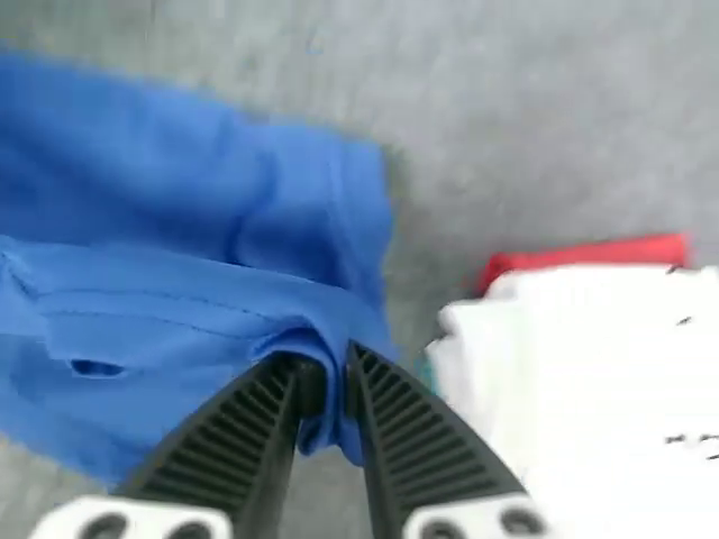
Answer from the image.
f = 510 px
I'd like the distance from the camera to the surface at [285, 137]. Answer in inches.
The surface at [285, 137] sits about 9.5 in away.
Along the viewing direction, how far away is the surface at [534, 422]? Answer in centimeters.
That's 20.9 cm.
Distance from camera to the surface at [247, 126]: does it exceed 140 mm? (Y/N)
Y
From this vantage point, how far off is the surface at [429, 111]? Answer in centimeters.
Approximately 28.5 cm.
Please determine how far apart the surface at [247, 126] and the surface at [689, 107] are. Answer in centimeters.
About 28.6 cm.
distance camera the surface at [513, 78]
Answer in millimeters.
The camera is 299 mm from the surface at [513, 78].
